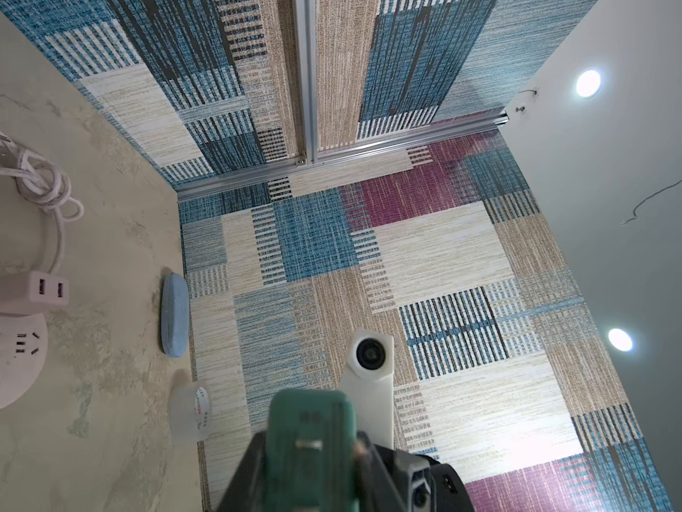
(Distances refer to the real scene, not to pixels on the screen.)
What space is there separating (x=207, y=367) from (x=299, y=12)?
2.285 ft

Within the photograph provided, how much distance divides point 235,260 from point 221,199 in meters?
0.174

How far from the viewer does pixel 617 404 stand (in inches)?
28.16

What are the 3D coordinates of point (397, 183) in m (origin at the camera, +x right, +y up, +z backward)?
(0.150, 0.188, -0.817)

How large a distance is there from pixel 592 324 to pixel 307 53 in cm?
83.5

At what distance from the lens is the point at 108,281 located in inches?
15.87

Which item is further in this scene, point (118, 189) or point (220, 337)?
point (220, 337)

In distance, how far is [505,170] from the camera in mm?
841

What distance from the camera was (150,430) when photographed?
0.443 m

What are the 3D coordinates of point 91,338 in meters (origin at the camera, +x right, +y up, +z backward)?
(-0.331, -0.103, -0.354)

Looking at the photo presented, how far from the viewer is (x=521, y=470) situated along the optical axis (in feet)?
2.213

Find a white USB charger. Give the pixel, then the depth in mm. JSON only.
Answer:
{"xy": [24, 294], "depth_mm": 208}

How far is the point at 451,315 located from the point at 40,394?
0.737 m

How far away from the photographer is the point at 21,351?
9.21 inches

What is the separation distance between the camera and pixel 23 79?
0.313 meters

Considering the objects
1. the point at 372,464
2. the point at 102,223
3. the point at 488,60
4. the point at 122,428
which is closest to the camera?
the point at 372,464

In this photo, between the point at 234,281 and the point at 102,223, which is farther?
the point at 234,281

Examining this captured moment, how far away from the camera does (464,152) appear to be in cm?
85.1
